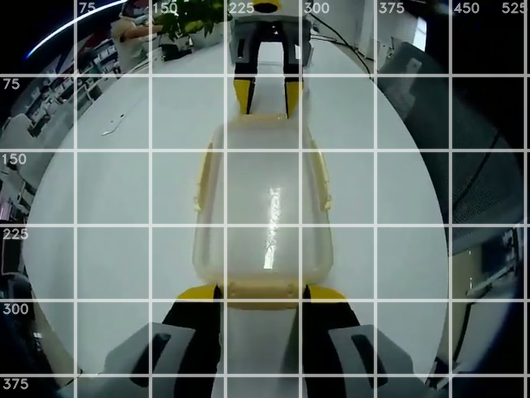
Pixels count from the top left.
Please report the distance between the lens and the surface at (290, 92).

6.6in

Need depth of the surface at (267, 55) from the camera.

13.8in

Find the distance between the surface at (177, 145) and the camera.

7.7in

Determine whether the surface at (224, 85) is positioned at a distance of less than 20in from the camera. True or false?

true

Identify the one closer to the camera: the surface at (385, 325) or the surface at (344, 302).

the surface at (344, 302)

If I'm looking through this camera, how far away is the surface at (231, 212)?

5.9in

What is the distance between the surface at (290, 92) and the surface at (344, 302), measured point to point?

7.9in

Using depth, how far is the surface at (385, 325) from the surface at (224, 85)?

16.1in

